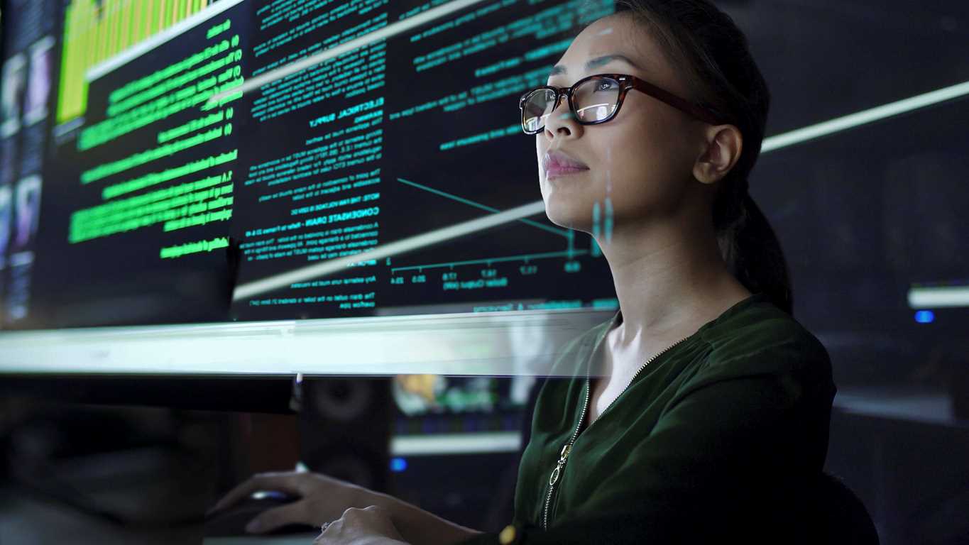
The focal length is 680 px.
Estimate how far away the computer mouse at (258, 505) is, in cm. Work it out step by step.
Endpoints: (205, 528), (320, 529)
Actual span ≈ 12.4 cm
Span in pixels = √((320 - 205)² + (529 - 528)²) = 115 px
Depth = focal length × actual span / span in pixels = 680 × 12.4 / 115 = 73.3 cm
